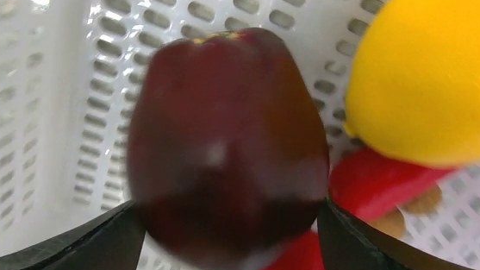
In standard image coordinates, is the x value of the yellow fruit near x=433, y=62 greater than half the image width? Answer in JSON. -> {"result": "yes"}
In the image, which direction should the dark purple fruit near x=227, y=148 be nudged to increase its distance from the yellow fruit near x=433, y=62, right or left? Answer in JSON. -> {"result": "left"}
